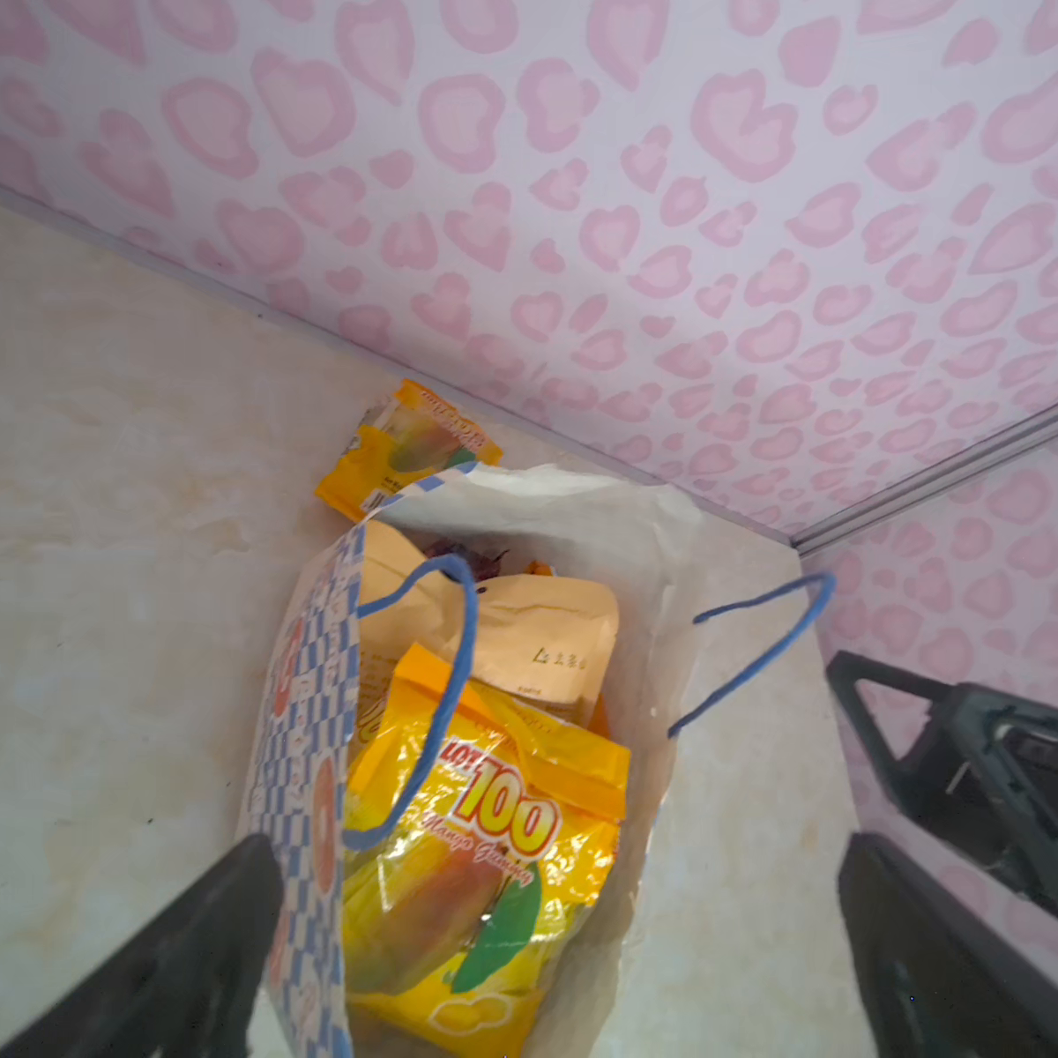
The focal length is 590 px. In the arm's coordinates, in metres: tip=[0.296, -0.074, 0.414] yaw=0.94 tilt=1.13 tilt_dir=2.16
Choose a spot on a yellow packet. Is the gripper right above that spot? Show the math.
Yellow packet: pixel (500, 850)
Spot straight below the gripper: (174, 908)
Offset right in the image ≈ 0.087 m
Offset up in the image ≈ 0.016 m
Image right, in the arm's axes = (cos(yaw), sin(yaw)) = (cos(0.94), sin(0.94)) = (0.590, 0.808)
Image up, in the arm's axes = (-sin(yaw), cos(yaw)) = (-0.808, 0.590)
Move = offset right × image right + offset up × image up = 0.087 × (0.590, 0.808) + 0.016 × (-0.808, 0.590) = (0.038, 0.080) m
New position = tip + move = (0.296, -0.074) + (0.038, 0.080) = (0.334, 0.006) m
Distance to move = √(0.038² + 0.080²) = 0.089 m
Lined up (within 0.02 m)? 0.089 ≥ 0.02, so no
